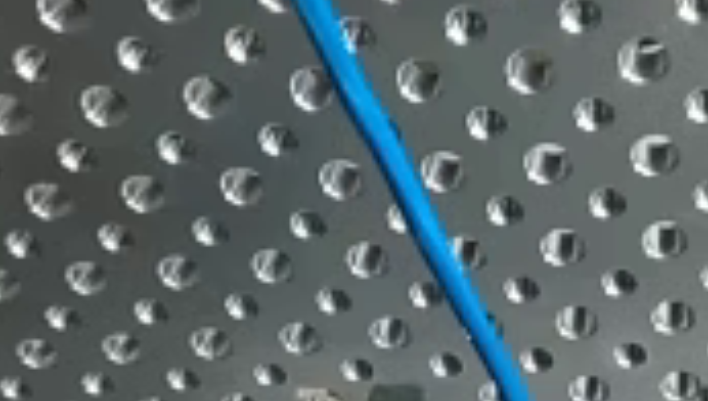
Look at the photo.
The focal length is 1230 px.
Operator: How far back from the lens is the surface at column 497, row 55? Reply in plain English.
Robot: I'd estimate 217mm.
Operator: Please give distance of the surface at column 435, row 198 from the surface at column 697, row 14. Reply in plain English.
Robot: 62mm or so.
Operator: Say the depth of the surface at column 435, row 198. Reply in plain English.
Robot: Around 238mm.
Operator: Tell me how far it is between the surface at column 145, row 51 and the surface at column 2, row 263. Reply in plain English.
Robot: About 64mm.
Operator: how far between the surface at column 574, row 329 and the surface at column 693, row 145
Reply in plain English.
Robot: About 53mm.
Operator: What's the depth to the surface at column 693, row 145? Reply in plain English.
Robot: It's 219mm away.
